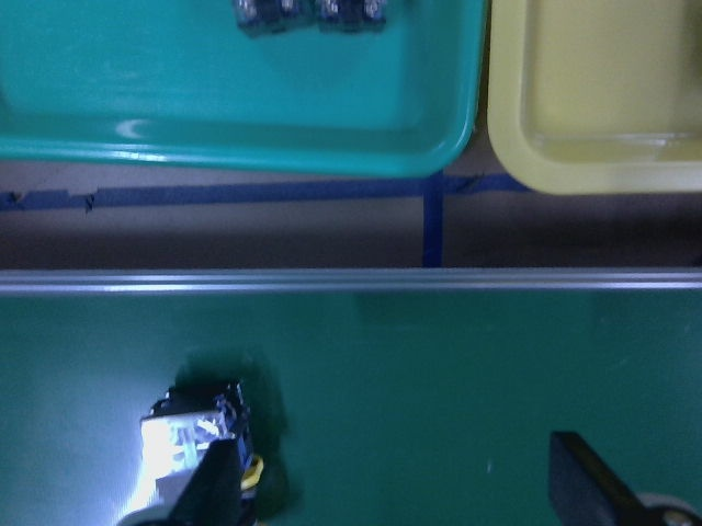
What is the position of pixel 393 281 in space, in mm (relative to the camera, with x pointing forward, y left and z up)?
(209, -16, -7)

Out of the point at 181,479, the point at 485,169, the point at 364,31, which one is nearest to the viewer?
the point at 181,479

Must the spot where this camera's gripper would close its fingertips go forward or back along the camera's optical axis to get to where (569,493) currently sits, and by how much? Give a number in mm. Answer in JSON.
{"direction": "back", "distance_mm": 29}

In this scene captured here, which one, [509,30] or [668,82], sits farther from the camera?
[668,82]

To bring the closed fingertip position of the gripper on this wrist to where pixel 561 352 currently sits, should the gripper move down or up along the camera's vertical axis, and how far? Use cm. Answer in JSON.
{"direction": "up", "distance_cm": 2.1}

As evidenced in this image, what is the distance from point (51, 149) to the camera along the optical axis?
233 millimetres

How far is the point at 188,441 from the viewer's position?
0.20m

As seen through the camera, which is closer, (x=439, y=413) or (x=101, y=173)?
(x=439, y=413)

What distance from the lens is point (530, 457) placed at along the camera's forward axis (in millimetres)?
225

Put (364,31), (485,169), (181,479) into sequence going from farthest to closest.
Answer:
(485,169)
(364,31)
(181,479)

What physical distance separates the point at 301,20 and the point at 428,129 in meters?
0.08

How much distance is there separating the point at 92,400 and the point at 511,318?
0.18 meters

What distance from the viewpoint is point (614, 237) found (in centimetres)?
27.0

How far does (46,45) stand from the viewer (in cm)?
24.3

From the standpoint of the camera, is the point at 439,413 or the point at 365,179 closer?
the point at 439,413

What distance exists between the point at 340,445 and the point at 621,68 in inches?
8.71

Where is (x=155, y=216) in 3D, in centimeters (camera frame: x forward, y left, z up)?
(26.8, 10.4, 2.5)

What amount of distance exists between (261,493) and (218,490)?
0.393 feet

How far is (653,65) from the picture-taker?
24.5 cm

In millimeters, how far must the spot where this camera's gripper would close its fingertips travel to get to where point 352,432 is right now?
66

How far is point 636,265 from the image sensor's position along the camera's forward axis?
27.4 centimetres

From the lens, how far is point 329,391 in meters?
0.22

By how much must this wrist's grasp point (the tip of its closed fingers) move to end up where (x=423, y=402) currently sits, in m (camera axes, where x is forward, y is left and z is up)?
(0.059, -0.018, -0.002)

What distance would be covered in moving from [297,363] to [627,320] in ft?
0.45

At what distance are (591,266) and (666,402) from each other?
0.266 feet

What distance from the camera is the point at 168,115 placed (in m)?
0.25

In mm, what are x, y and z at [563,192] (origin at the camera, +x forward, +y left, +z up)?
(232, -95, 32)
